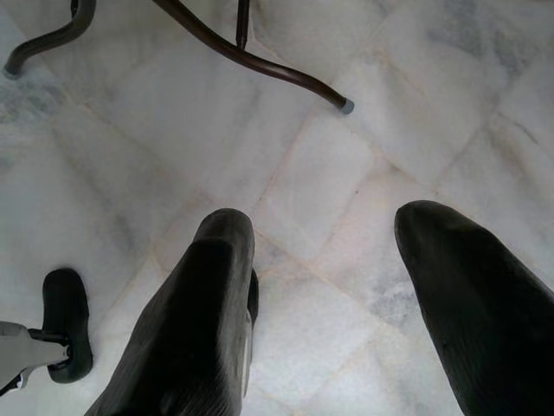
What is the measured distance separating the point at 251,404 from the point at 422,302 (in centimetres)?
64.8

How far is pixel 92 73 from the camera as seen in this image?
0.658m

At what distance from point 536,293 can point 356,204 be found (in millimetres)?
607

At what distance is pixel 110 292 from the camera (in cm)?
63.8

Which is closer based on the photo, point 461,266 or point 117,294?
point 461,266

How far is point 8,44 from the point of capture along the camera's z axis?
65.7 cm

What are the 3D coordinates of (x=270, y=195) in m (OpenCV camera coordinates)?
(-0.013, -0.023, 0.655)

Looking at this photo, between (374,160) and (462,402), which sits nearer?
(462,402)

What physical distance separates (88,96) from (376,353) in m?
0.723

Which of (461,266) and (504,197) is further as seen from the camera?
(504,197)

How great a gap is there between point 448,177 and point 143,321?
0.707m

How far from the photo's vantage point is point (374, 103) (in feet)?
2.201

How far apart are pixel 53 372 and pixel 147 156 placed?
40.4 centimetres

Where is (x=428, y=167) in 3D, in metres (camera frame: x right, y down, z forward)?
(0.291, -0.077, 0.670)

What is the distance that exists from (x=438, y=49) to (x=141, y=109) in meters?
0.589

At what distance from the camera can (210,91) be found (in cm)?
66.1

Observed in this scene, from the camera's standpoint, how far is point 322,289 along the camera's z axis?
2.130 feet

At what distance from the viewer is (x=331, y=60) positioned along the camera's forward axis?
2.205ft

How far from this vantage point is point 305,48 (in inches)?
26.42

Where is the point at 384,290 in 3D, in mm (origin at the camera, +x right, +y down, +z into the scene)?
(200, 155, 653)

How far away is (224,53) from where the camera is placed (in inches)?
19.90
